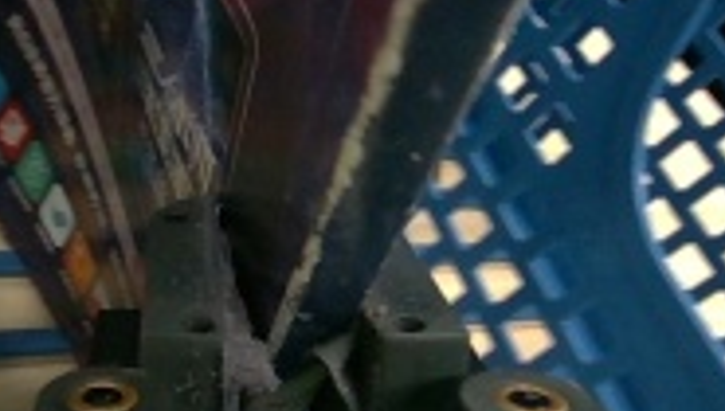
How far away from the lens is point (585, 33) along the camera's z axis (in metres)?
0.22

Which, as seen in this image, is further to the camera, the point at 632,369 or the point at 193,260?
the point at 632,369

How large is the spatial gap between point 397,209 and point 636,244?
14.5 cm

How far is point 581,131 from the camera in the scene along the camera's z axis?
22.0 cm

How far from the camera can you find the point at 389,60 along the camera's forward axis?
0.08 meters

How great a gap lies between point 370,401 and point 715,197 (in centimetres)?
39.4

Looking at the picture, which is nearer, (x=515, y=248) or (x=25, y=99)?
(x=25, y=99)

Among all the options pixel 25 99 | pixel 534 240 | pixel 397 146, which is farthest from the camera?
pixel 534 240

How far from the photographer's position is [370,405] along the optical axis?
82mm

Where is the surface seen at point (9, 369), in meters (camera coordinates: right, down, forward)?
(-0.087, 0.041, 0.197)

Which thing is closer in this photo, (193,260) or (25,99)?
(193,260)

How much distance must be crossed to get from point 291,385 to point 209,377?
0.55 inches

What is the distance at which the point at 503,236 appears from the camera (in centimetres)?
24.0

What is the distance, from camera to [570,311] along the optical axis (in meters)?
0.22

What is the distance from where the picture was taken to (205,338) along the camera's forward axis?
7.8 cm

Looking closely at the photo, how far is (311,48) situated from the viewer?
0.294 feet

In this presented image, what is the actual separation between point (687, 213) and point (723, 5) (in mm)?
64

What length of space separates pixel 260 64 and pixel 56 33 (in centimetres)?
10.1

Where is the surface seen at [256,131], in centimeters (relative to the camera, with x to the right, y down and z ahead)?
(-1.1, -0.8, 8.7)

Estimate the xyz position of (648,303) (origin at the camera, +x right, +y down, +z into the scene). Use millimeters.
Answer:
(62, 22, 207)

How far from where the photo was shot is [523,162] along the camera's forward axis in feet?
0.77

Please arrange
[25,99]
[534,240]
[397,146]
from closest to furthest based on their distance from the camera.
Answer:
[397,146] → [25,99] → [534,240]

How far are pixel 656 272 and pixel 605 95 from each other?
43mm
